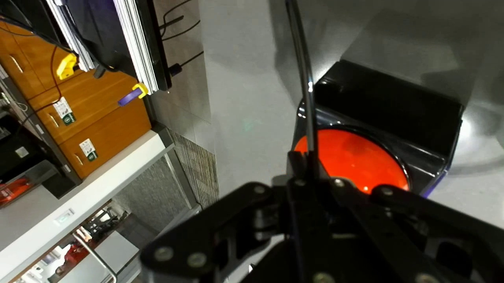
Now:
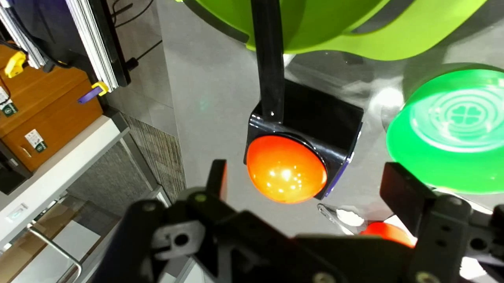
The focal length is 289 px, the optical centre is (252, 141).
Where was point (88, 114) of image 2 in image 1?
[137, 127]
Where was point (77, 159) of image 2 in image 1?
[123, 170]
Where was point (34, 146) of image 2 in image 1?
[86, 154]
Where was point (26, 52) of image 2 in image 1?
[77, 55]
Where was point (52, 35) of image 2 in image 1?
[101, 37]
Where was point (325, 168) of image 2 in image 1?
[407, 179]
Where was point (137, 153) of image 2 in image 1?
[179, 170]
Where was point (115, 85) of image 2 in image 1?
[155, 88]
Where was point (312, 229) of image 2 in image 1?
hidden
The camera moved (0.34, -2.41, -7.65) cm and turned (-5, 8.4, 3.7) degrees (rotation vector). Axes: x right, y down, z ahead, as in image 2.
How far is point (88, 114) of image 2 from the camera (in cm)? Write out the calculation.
Same point in image 1: (137, 127)
Lens distortion: small
With the camera's turn undone = (137, 127) rotated by (5, -8.4, -3.7) degrees = (82, 109)
Shift in x = 82 − 88 = -6 px, too small to triangulate
Estimated depth ≈ 229.3 cm
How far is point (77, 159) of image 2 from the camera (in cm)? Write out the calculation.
Same point in image 1: (123, 170)
Lens distortion: small
With the camera's turn undone = (123, 170) rotated by (5, -8.4, -3.7) degrees = (71, 156)
Shift in x = 71 − 77 = -6 px, too small to triangulate
Estimated depth ≈ 222.0 cm
